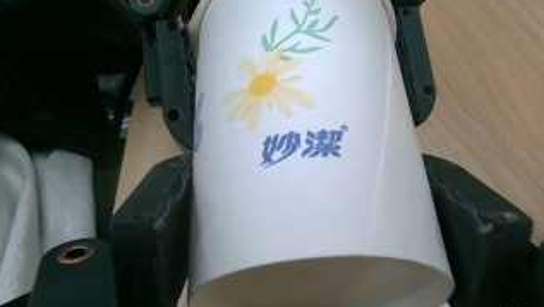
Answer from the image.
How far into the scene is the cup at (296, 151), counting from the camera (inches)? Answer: 2.7
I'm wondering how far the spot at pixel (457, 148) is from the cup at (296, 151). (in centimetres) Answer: 19.8
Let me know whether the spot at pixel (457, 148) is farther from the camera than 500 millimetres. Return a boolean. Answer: false
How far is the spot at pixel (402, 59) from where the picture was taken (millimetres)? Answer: 123
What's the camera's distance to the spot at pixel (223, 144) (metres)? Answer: 0.077
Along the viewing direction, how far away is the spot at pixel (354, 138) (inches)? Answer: 2.8
